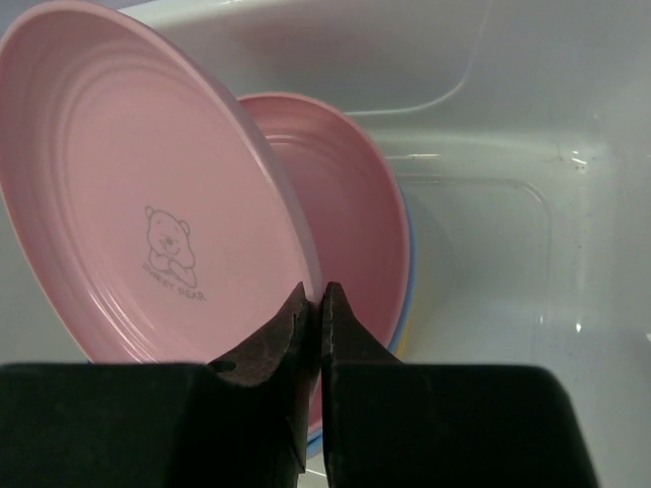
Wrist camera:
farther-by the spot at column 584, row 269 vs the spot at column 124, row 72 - 0.09 m.
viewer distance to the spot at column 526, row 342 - 0.24 m.
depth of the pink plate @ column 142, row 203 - 0.18 m.
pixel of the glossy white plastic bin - column 529, row 275
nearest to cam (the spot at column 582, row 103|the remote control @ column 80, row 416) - No remote control in this image.
